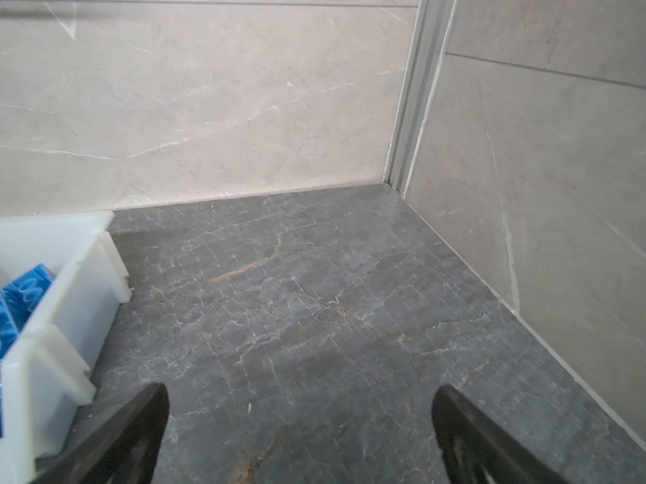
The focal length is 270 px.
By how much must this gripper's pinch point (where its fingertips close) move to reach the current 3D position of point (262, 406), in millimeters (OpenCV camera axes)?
(-36, 64, 104)

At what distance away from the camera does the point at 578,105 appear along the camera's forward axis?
0.268 metres

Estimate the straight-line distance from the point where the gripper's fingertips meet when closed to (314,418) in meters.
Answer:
0.122

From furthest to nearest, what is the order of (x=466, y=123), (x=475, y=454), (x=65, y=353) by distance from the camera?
1. (x=466, y=123)
2. (x=65, y=353)
3. (x=475, y=454)

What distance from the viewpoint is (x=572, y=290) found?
29.2cm

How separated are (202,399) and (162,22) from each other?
389 mm

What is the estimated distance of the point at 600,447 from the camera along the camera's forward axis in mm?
201

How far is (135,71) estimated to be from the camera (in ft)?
1.071

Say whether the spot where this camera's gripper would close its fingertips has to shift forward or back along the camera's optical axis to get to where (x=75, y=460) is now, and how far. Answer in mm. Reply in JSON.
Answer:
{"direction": "back", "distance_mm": 35}

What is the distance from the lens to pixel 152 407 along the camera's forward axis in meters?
0.083

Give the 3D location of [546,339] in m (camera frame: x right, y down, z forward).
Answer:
(0.245, 0.101, 0.321)

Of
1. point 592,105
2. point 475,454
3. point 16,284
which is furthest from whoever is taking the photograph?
point 592,105

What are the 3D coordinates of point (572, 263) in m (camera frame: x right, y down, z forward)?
(0.246, 0.020, 0.290)

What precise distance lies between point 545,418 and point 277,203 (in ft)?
1.163

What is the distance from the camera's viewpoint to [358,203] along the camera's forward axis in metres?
0.427

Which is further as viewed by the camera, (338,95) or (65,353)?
(338,95)

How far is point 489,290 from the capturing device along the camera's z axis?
0.998ft

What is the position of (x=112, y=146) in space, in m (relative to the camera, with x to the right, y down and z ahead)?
(-0.299, -0.127, 0.360)

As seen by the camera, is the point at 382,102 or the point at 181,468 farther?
the point at 382,102

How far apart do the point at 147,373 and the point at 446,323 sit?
26.5cm

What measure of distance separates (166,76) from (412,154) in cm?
38.6

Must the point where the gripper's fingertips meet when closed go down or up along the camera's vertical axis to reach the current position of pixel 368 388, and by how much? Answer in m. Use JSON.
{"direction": "down", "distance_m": 0.057}

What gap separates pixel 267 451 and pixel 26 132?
461mm

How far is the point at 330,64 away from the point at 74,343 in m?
0.414

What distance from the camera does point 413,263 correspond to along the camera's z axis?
0.328 metres

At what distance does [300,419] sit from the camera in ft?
0.637

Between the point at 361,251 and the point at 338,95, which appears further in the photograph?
the point at 338,95
